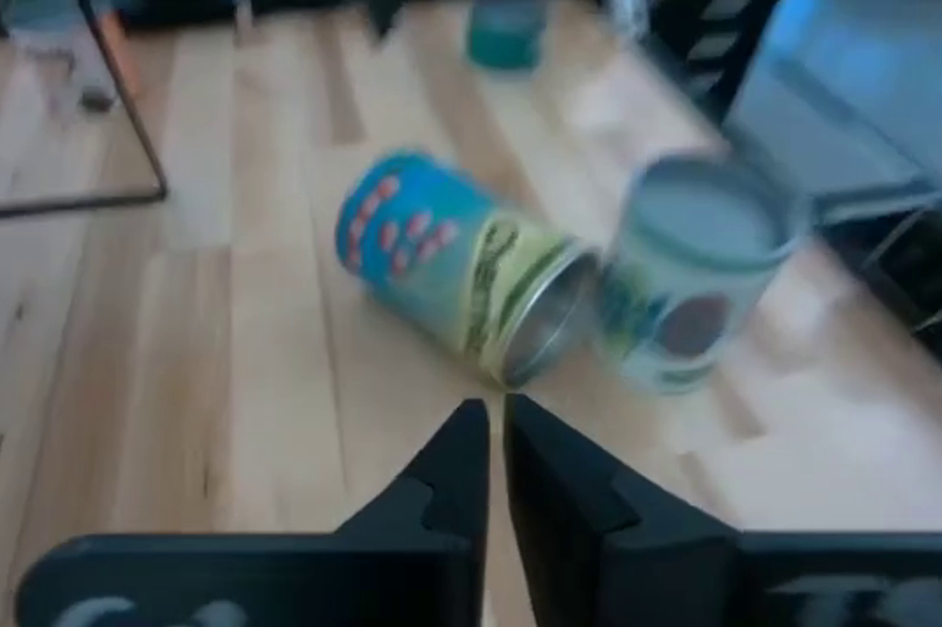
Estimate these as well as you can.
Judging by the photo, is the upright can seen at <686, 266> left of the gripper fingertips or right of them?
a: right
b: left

a

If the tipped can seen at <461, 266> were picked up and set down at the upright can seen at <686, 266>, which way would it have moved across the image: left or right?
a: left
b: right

b

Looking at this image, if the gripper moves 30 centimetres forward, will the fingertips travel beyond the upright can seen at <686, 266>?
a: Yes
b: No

a

